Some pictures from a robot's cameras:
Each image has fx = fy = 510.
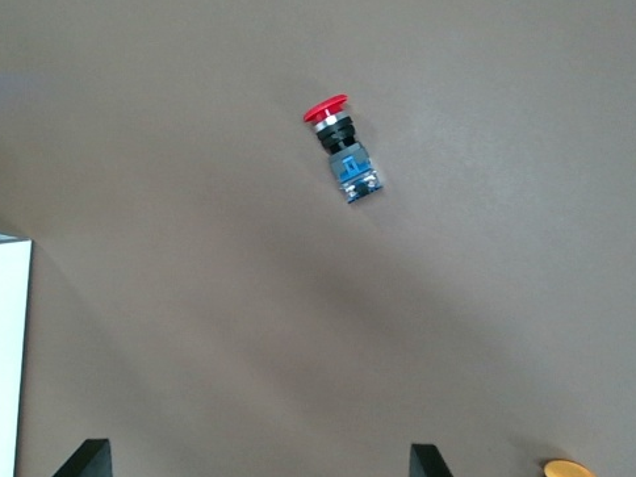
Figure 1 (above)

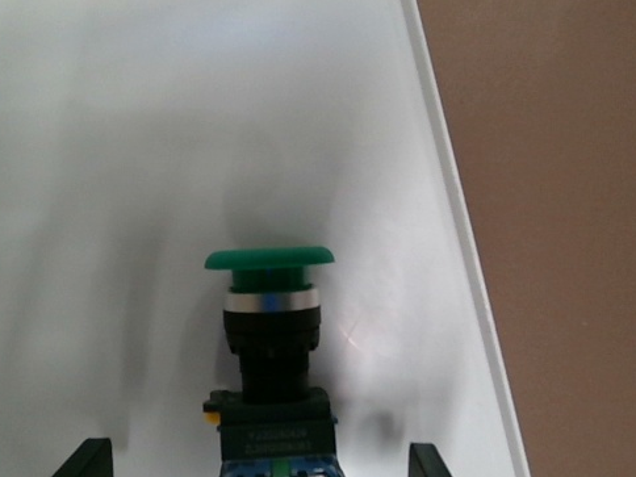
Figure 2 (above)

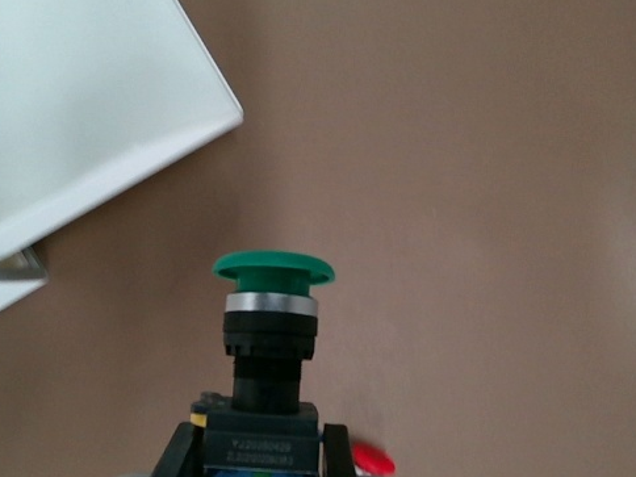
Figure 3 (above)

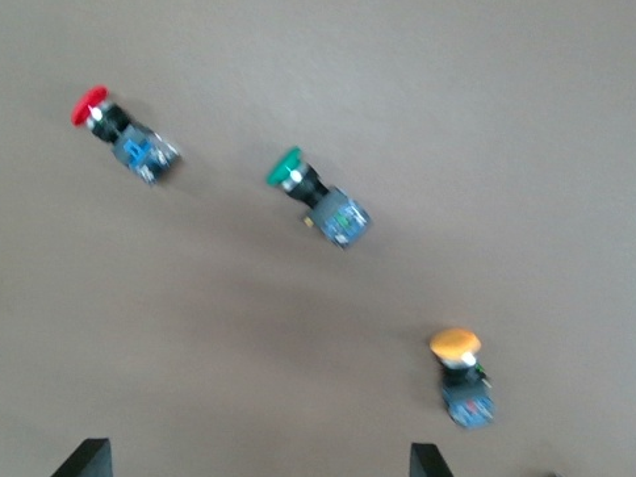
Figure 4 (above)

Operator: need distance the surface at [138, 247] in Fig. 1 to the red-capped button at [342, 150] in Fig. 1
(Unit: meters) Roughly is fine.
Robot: 0.21
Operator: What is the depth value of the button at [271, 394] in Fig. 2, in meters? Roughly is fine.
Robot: 0.15
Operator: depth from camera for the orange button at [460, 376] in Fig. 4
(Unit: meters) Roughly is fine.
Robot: 0.43
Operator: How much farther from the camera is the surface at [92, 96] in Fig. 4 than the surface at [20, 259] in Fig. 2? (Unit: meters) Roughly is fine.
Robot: 0.21
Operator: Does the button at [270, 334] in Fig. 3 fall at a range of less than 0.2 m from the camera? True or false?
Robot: true
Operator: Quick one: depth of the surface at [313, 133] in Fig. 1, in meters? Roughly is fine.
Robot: 0.43
